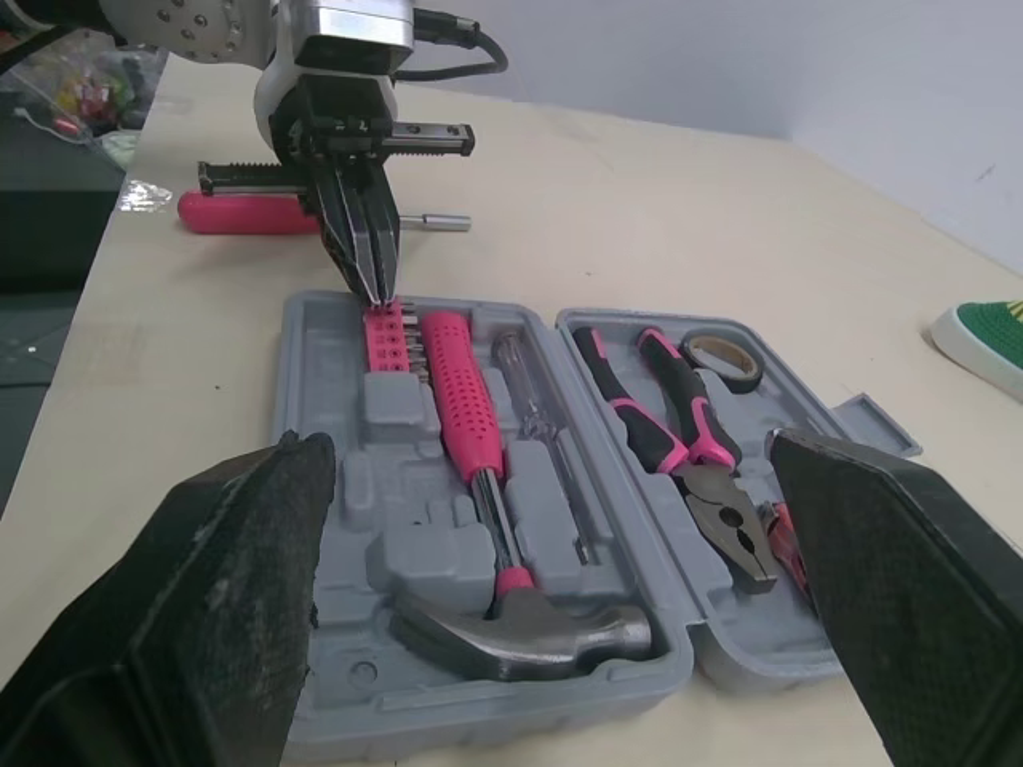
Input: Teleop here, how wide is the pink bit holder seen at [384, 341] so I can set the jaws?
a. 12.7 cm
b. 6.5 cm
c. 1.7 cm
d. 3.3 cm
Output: c.
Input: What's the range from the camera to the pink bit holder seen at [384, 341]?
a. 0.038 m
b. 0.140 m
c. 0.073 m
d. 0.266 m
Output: d.
